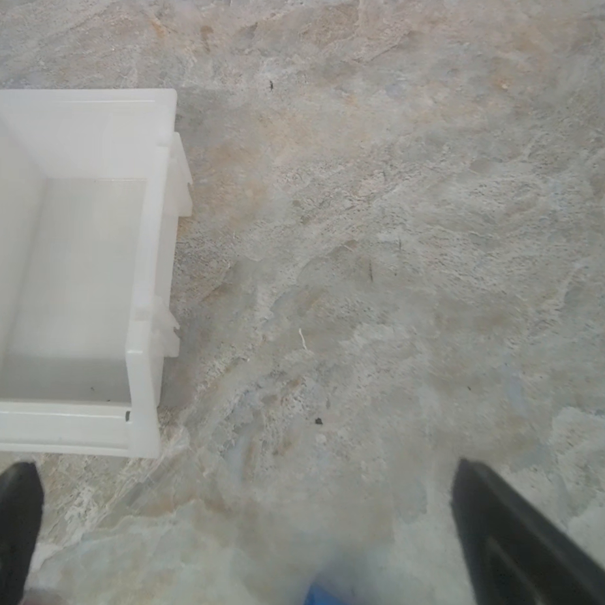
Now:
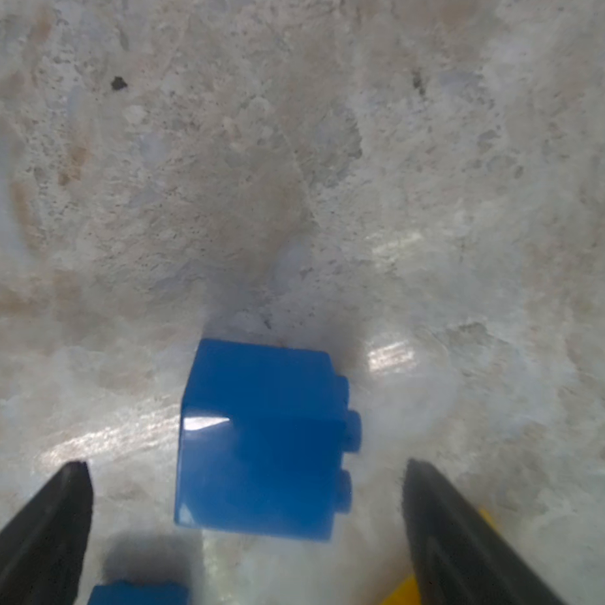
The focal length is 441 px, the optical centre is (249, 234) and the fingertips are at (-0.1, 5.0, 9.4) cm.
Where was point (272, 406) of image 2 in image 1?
out of view
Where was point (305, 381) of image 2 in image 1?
out of view
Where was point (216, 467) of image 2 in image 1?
out of view
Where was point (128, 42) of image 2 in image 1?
[329, 406]
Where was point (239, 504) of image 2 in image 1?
out of view
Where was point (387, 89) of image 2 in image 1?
[444, 485]
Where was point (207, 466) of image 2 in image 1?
out of view
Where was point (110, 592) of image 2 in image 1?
out of view
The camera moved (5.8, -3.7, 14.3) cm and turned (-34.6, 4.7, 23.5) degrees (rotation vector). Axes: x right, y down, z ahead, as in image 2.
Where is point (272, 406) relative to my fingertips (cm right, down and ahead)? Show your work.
Match in image 1: out of view, so can't triangulate
Depth ≈ 10.2 cm
Right of the camera ≈ 0.5 cm
Down from the camera ≈ 3.7 cm
Offset = (right, down, depth) - fingertips = (0.5, 3.7, 10.2) - (-0.1, 5.0, 9.4) = (0.6, -1.3, 0.8) cm
Is that point where the fingertips would close? maybe
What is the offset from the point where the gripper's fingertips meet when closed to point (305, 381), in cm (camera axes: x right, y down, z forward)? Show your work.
Match in image 1: out of view, so can't triangulate
Depth ≈ 11.3 cm
Right of the camera ≈ 1.4 cm
Down from the camera ≈ 3.5 cm
Offset = (right, down, depth) - fingertips = (1.4, 3.5, 11.3) - (-0.1, 5.0, 9.4) = (1.5, -1.5, 1.9) cm
Is that point where the fingertips would close? no
